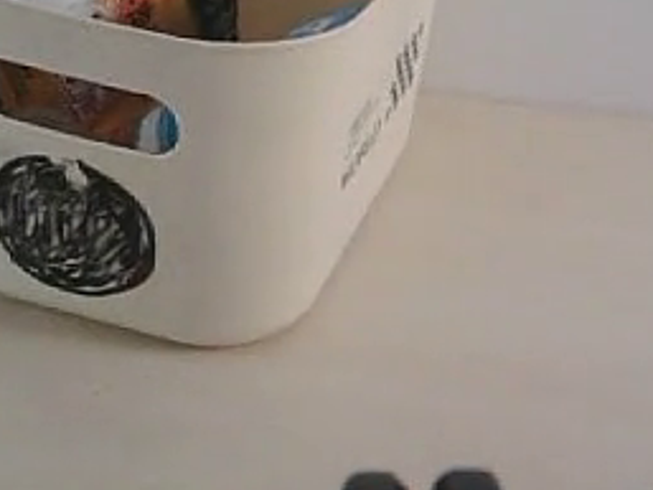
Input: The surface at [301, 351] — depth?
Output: 51.0 cm
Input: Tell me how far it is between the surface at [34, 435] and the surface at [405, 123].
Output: 23.7 cm
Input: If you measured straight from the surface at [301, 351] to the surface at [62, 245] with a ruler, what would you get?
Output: 10.2 cm
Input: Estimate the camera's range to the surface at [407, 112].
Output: 60.5 cm
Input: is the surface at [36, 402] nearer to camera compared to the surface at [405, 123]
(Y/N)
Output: Y
